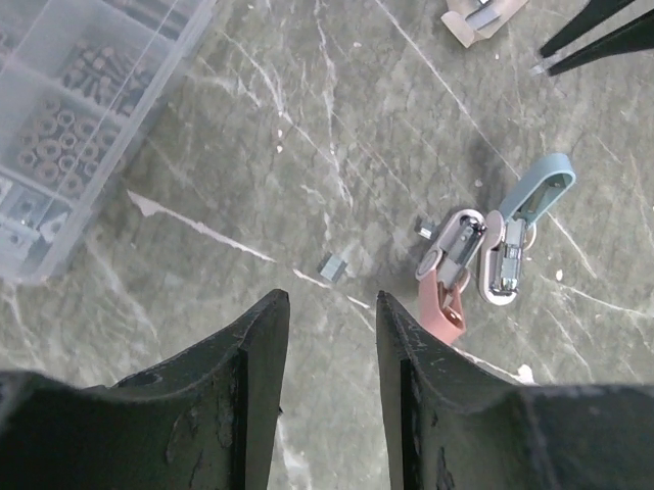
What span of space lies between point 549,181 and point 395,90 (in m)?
0.122

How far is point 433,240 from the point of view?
1.021ft

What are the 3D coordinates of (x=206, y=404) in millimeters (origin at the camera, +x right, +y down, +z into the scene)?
(-18, 25, 69)

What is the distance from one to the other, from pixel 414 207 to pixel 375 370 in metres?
0.116

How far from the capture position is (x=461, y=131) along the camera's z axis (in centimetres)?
31.8

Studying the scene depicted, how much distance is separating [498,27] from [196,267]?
0.280 metres

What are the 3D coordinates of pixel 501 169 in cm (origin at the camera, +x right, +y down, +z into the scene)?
(13.0, -5.6, 32.2)

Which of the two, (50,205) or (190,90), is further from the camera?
(190,90)

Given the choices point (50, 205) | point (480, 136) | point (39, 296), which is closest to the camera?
point (50, 205)

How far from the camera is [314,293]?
0.296 metres

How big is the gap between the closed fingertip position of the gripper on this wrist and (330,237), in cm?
15.2

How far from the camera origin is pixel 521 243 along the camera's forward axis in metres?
0.302

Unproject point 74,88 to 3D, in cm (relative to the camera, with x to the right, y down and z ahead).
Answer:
(-13.6, -8.5, 24.4)

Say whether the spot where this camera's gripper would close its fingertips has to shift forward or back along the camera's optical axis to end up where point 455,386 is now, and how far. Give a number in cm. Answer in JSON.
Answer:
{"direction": "back", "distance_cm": 7.7}

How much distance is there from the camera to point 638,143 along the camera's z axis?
34.2cm

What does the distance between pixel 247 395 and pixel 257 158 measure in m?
0.222

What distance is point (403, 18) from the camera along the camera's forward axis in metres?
0.315

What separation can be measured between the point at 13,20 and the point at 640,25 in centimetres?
30.6

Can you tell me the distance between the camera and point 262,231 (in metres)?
0.293

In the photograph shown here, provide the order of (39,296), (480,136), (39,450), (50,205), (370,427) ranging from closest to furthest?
1. (39,450)
2. (50,205)
3. (39,296)
4. (370,427)
5. (480,136)

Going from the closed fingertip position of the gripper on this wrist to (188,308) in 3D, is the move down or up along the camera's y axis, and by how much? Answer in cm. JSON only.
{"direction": "down", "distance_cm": 2.2}

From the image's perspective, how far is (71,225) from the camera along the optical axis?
24.1cm

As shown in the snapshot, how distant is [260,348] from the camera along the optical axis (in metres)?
0.104

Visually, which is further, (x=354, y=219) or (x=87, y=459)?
(x=354, y=219)

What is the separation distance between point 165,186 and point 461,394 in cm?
25.7

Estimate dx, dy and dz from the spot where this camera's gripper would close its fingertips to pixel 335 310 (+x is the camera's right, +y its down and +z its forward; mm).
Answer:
(5, 26, 149)
